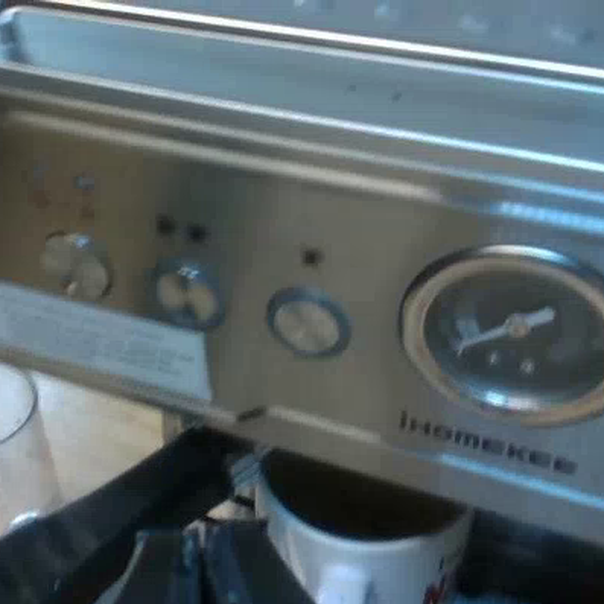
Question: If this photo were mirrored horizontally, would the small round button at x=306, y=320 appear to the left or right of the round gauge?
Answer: right

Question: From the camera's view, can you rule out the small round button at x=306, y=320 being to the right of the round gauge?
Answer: yes

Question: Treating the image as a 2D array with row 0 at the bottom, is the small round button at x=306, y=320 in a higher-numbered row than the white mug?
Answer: yes

